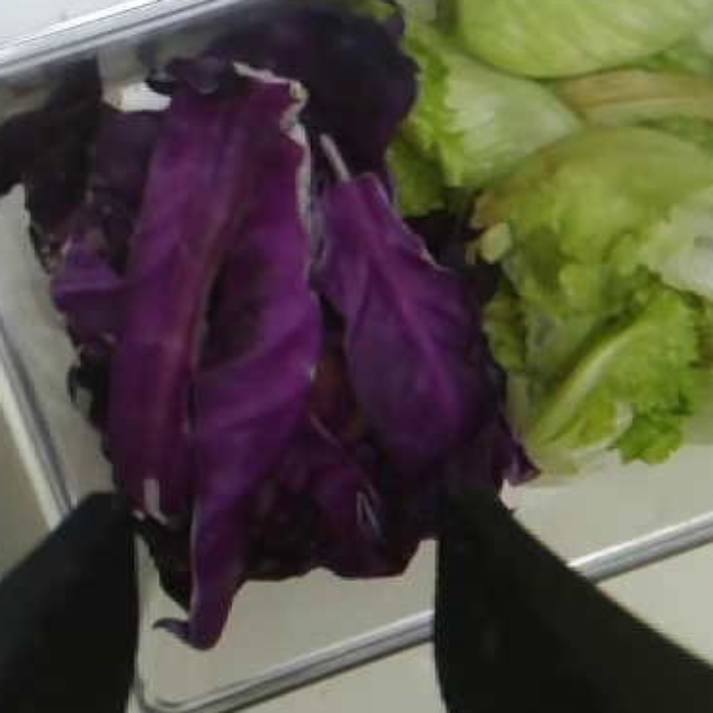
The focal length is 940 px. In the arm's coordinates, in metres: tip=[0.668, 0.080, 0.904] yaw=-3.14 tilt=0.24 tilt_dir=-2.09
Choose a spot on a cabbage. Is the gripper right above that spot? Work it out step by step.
Cabbage: pixel (545, 2)
Going straight down, the gripper lands at: (238, 413)
Gap right in the image ≈ 0.063 m
Gap up in the image ≈ 0.083 m
Image right, in the arm's axes = (cos(yaw), sin(yaw)) = (cos(-3.14), sin(-3.14)) = (-1.000, -0.002)
Image up, in the arm's axes = (-sin(yaw), cos(yaw)) = (0.002, -1.000)
Move = gap right × image right + gap up × image up = 0.063 × (-1.000, -0.002) + 0.083 × (0.002, -1.000) = (-0.063, -0.083) m
New position = tip + move = (0.668, 0.080) + (-0.063, -0.083) = (0.605, -0.003) m
Length of the move = √((-0.063)² + (-0.083)²) = 0.104 m
Lined up (within 0.02 m)? 0.104 ≥ 0.02, so no
